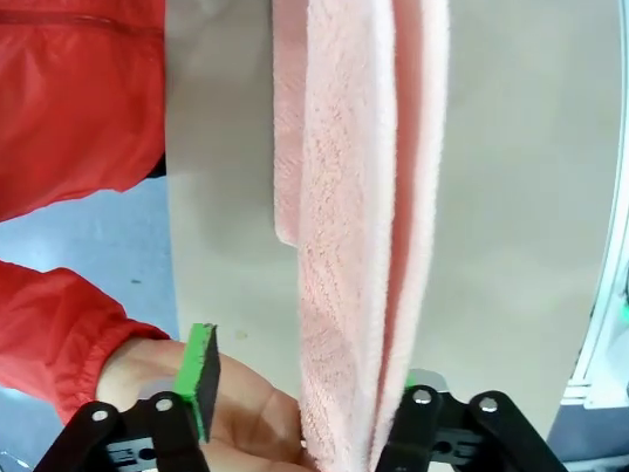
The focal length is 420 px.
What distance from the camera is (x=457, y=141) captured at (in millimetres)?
477

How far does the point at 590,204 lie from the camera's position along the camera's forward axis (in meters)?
0.463

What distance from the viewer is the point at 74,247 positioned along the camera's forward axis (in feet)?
5.587

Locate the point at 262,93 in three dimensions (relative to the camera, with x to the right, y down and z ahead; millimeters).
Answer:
(-63, -177, 503)

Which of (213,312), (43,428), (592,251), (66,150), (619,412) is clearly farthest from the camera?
(43,428)

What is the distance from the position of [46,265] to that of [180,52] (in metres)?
1.732

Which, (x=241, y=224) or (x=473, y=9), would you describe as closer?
(x=473, y=9)

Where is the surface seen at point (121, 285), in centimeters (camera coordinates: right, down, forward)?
(-83.4, 21.7, 170.4)

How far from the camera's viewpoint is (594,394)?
0.672 metres

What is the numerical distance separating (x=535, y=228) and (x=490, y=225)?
0.204 feet

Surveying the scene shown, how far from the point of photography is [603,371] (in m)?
0.655

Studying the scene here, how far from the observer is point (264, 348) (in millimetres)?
604

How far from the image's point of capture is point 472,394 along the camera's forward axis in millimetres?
564

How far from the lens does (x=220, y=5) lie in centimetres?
47.9

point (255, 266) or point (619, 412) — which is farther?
point (619, 412)

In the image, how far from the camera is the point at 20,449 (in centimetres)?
230.1

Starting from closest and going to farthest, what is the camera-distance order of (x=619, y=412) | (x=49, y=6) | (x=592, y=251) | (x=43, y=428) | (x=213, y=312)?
(x=49, y=6) → (x=592, y=251) → (x=213, y=312) → (x=619, y=412) → (x=43, y=428)

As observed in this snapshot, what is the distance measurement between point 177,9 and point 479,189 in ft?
1.482

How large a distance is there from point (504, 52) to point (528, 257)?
25.5cm

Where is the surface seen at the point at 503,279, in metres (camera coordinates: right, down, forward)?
(0.244, 0.057, 0.512)

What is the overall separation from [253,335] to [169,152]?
285 mm

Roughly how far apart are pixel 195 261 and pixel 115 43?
1.029ft
